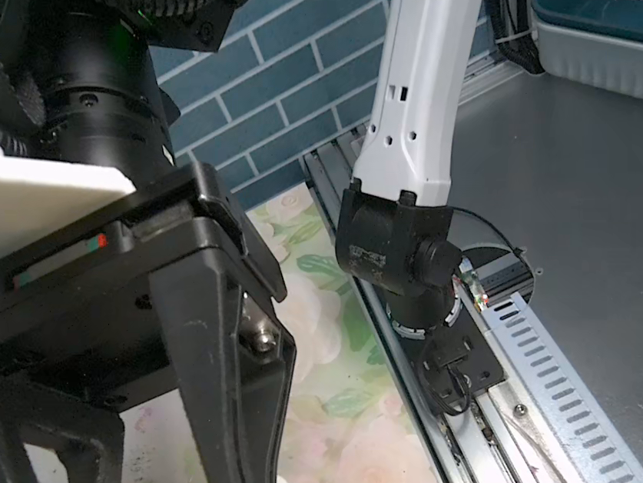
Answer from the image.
Say the depth of the point at (267, 204).

around 69.1 cm

What margin of depth does the point at (403, 365) have over the point at (624, 471)?

around 11.3 cm

which of the point at (602, 326) and the point at (127, 138) does the camera see from farther away

the point at (602, 326)

Depth to the point at (414, 412), please.

around 45.3 cm

Compute the depth of the point at (508, 314) in camera coordinates.

around 47.2 cm

The point at (403, 365) from the point at (127, 138), distance?

around 35.6 cm

distance the point at (267, 204) and the point at (624, 471)

around 48.7 cm

